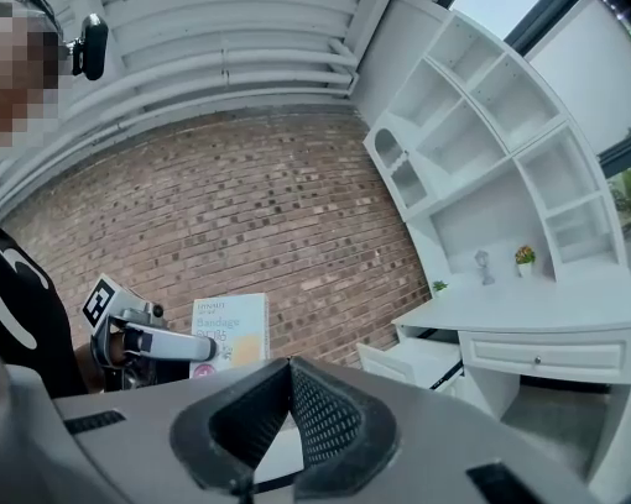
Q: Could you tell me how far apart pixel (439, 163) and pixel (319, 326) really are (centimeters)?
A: 118.2 cm or so.
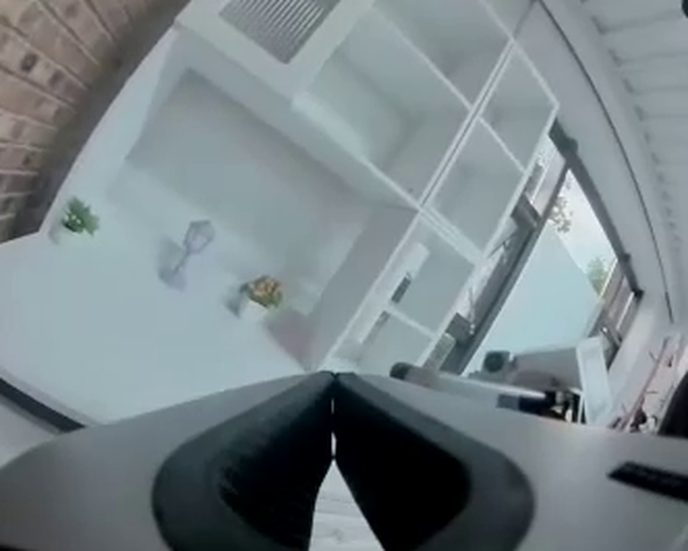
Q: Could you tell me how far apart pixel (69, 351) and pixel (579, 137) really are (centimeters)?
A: 273.5 cm or so.
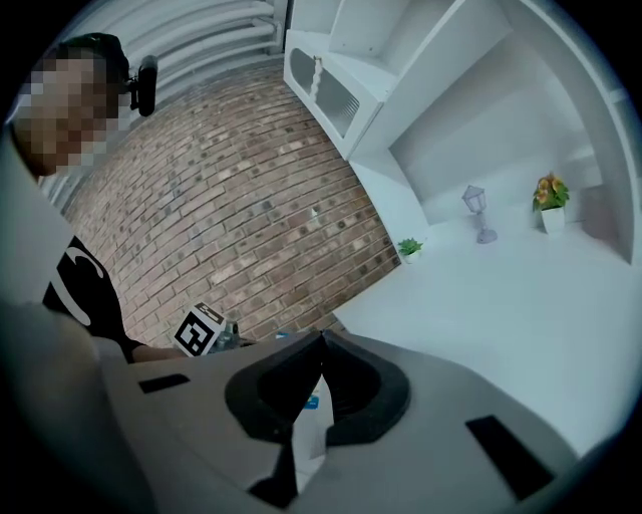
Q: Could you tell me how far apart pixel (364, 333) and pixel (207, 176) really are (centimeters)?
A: 88.4 cm or so.
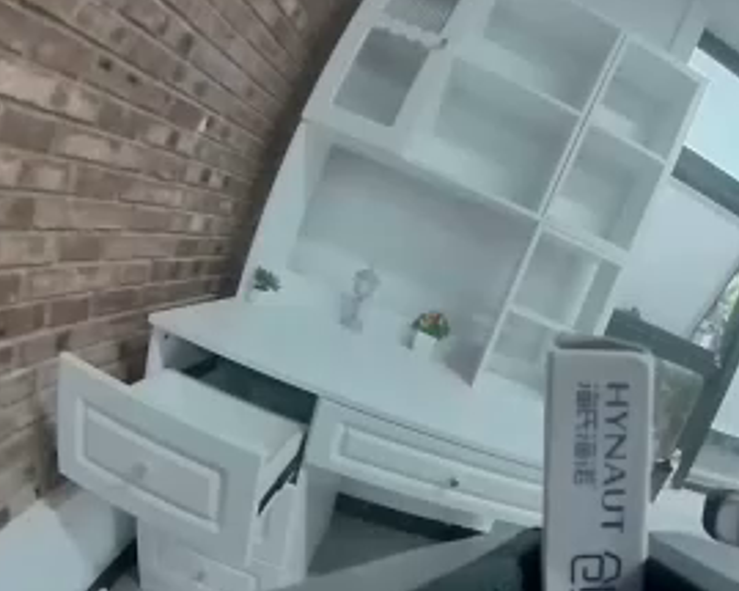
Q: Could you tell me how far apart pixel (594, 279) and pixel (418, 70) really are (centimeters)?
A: 84.8 cm or so.
